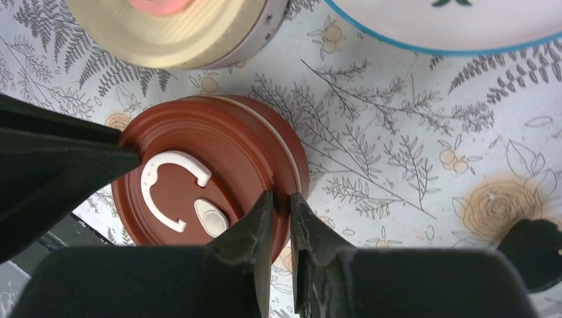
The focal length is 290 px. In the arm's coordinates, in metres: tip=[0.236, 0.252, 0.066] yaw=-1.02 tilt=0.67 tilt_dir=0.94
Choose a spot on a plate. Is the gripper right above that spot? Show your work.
Plate: at (434, 26)
Going straight down, the gripper lands at: (300, 174)
Offset right in the image ≈ 0.072 m
Offset up in the image ≈ 0.086 m
Image right, in the arm's axes = (cos(yaw), sin(yaw)) = (cos(-1.02), sin(-1.02)) = (0.523, -0.852)
Image up, in the arm's axes = (-sin(yaw), cos(yaw)) = (0.852, 0.523)
Move = offset right × image right + offset up × image up = 0.072 × (0.523, -0.852) + 0.086 × (0.852, 0.523) = (0.111, -0.016) m
New position = tip + move = (0.236, 0.252) + (0.111, -0.016) = (0.347, 0.236) m
Distance to move = √(0.111² + (-0.016)²) = 0.112 m
Lined up (within 0.02 m)? 0.112 ≥ 0.02, so no
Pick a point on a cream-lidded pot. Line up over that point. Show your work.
Cream-lidded pot: at (190, 34)
Going straight down, the gripper lands at: (300, 174)
Offset right in the image ≈ -0.045 m
Offset up in the image ≈ 0.081 m
Image right, in the arm's axes = (cos(yaw), sin(yaw)) = (cos(-1.02), sin(-1.02)) = (0.523, -0.852)
Image up, in the arm's axes = (-sin(yaw), cos(yaw)) = (0.852, 0.523)
Move = offset right × image right + offset up × image up = -0.045 × (0.523, -0.852) + 0.081 × (0.852, 0.523) = (0.045, 0.081) m
New position = tip + move = (0.236, 0.252) + (0.045, 0.081) = (0.281, 0.333) m
Distance to move = √(0.045² + 0.081²) = 0.093 m
Lined up to begin with (within 0.02 m)? 0.093 ≥ 0.02, so no
